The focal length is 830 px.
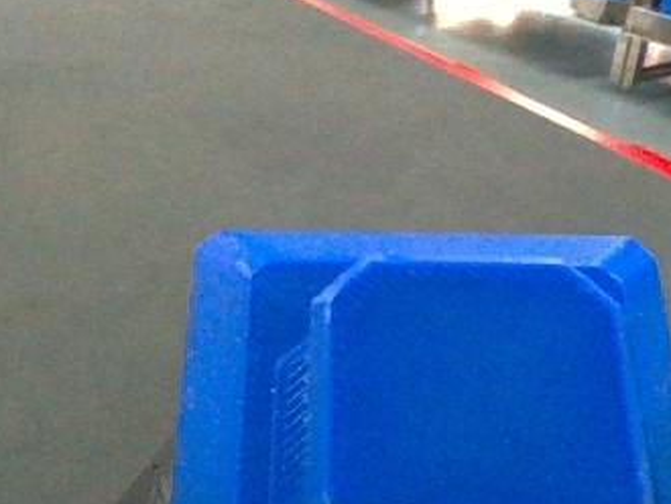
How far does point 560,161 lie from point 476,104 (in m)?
0.147

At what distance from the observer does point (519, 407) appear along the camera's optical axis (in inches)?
2.52

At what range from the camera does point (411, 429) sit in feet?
0.203

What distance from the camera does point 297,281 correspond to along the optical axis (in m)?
0.072

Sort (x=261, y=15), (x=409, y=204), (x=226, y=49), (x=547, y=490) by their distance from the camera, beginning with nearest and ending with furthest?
(x=547, y=490), (x=409, y=204), (x=226, y=49), (x=261, y=15)

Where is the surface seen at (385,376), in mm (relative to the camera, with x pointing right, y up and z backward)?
(4, -10, -64)

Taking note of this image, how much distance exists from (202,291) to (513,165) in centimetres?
68.1

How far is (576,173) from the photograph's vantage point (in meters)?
0.718

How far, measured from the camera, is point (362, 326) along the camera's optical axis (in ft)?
0.213

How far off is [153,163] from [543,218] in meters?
0.323

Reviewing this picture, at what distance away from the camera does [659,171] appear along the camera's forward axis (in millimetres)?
725

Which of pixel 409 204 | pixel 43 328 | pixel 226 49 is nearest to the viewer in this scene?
pixel 43 328

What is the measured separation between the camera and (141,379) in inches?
17.40

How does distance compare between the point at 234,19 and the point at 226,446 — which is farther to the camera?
the point at 234,19

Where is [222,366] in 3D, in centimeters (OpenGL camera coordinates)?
(-1.0, -1.0, -7.0)

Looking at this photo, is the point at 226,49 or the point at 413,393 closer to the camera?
the point at 413,393

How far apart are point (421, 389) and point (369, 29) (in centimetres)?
105.8

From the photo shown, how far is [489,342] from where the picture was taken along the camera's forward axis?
6.6 cm

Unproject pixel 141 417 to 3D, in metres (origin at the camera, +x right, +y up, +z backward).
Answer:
(-0.098, -0.084, -0.415)

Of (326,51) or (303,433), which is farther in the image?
(326,51)

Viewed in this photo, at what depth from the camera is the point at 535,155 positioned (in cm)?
75.1
